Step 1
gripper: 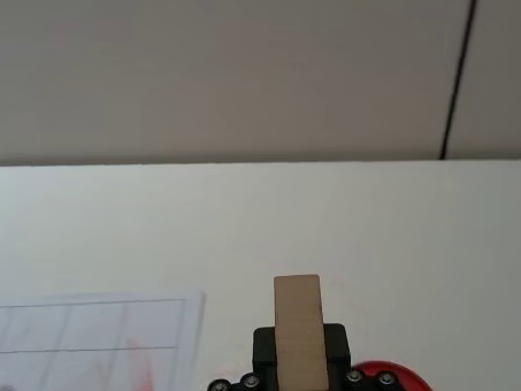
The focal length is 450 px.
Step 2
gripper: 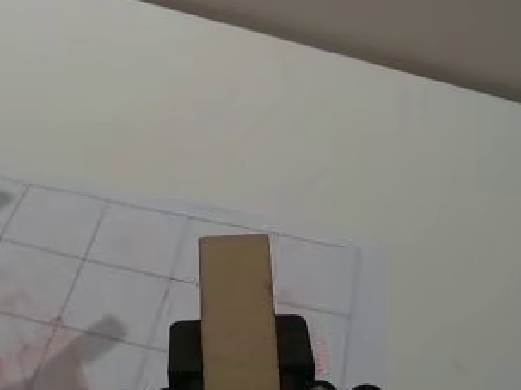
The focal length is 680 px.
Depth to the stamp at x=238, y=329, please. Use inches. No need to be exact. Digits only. 7
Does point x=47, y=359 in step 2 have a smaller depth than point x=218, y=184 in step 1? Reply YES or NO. YES
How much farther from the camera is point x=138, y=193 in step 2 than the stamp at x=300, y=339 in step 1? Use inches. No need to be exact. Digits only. 6
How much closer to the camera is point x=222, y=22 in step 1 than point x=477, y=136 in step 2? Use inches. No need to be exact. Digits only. 2
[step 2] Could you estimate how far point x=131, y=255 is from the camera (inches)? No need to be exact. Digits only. 12
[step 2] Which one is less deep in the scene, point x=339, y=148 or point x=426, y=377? point x=426, y=377
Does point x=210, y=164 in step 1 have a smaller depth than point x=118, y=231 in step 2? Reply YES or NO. NO
